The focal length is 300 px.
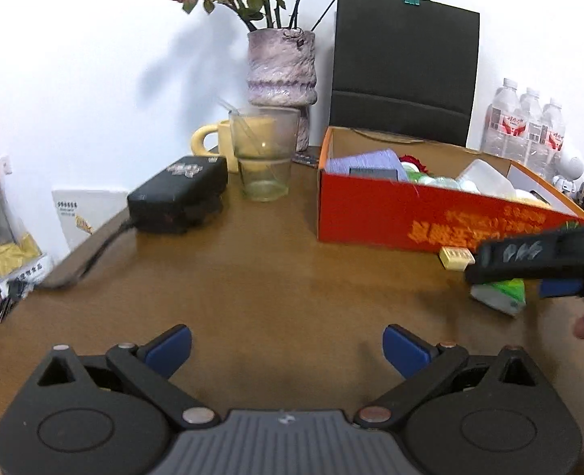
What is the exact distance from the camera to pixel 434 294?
8.63 inches

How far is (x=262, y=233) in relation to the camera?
292 millimetres

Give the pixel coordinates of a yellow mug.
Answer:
(225,140)

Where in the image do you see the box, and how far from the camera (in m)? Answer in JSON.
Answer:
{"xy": [412, 215], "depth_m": 0.248}

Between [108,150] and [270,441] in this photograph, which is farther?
[108,150]

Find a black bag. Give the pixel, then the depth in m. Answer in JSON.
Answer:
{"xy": [404, 69], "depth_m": 0.415}

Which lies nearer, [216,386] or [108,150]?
[216,386]

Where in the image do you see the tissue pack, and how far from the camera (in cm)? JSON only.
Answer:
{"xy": [501, 296], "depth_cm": 19.3}

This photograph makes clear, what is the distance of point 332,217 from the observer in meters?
0.26

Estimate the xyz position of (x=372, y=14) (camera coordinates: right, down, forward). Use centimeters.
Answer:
(13.0, -36.2, 37.9)

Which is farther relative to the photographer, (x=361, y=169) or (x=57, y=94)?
(x=57, y=94)

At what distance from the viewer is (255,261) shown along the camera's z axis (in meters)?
0.25

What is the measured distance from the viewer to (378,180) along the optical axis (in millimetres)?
236

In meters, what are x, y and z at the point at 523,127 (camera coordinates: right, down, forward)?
(0.467, -0.230, 0.451)

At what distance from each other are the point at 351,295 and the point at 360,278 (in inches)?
0.88

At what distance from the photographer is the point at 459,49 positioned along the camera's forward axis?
36.9 cm

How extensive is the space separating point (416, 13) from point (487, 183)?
300mm

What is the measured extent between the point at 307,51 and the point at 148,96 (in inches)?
16.07

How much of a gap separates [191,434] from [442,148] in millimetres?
483

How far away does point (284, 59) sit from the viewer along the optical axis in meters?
0.44

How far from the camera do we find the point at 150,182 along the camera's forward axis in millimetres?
294

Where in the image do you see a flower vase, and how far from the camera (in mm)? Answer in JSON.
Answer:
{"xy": [283, 67], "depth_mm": 445}

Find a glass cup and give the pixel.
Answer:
(264,154)
